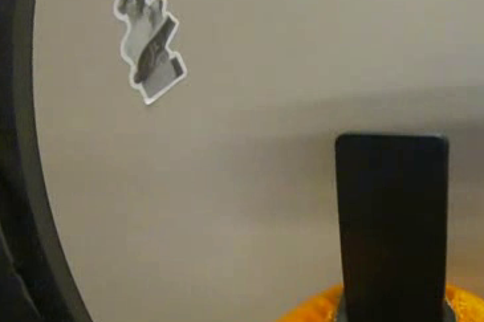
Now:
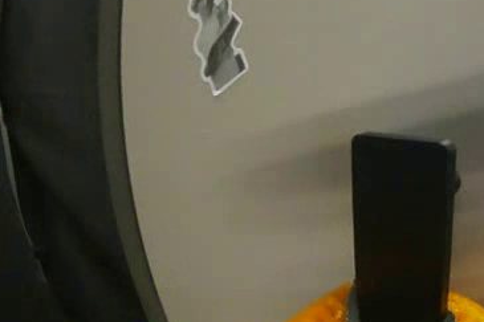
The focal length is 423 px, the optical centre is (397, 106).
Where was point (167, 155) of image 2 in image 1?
[84, 173]
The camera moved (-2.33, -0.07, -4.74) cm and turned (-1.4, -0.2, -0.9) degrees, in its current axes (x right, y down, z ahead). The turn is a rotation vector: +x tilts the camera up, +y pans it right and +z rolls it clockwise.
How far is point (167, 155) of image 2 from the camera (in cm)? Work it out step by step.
Match in image 1: (84, 173)
Lens distortion: too large to triangulate
Depth by eye ≈ 21.2 cm
